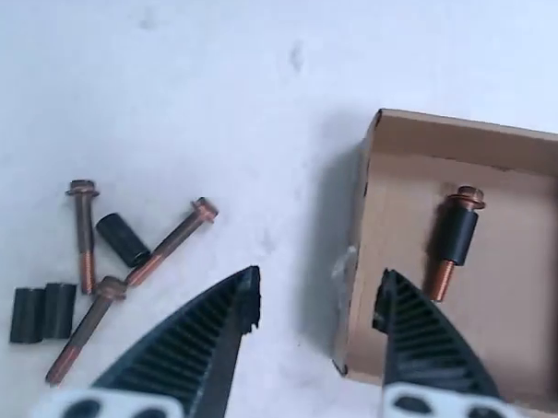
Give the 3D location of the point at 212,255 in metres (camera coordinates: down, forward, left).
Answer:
(0.030, 0.269, 0.043)

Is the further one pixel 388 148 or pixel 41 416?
pixel 388 148

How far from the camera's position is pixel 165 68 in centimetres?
29.2

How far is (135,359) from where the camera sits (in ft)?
0.29

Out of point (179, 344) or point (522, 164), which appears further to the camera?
point (522, 164)

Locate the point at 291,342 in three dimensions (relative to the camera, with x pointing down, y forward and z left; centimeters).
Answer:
(8.3, 25.7, -0.8)

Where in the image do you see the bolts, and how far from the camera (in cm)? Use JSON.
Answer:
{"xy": [82, 235], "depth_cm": 26.6}

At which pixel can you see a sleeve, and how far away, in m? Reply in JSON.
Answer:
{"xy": [122, 237], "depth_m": 0.258}

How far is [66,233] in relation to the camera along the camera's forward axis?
275 mm

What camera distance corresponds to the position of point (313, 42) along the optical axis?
29.0cm

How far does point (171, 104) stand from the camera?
0.942 ft

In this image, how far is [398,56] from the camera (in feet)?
0.94

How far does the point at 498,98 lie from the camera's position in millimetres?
279

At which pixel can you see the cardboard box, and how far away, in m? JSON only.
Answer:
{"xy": [463, 133], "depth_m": 0.232}

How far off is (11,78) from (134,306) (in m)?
0.18

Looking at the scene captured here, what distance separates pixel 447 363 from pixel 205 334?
5.5 cm

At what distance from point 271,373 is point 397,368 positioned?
0.18 meters

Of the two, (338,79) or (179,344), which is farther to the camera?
(338,79)

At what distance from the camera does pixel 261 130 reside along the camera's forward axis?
281 mm
